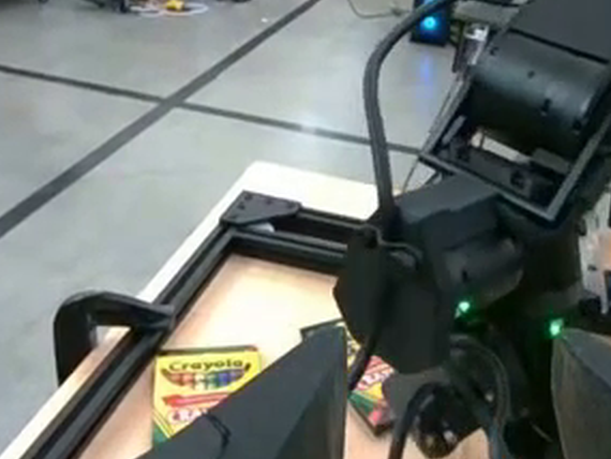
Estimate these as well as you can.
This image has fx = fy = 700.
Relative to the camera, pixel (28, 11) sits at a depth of 3.92 meters.
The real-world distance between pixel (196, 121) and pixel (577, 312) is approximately 2.73 meters.
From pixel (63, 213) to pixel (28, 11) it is 2.11 meters.
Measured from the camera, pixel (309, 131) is 2.94 meters away.
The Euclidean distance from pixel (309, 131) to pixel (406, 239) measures 2.69 meters.
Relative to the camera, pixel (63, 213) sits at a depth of 2.28 meters.
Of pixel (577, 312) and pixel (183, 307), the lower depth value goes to pixel (577, 312).
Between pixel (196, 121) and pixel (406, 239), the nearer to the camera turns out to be pixel (406, 239).
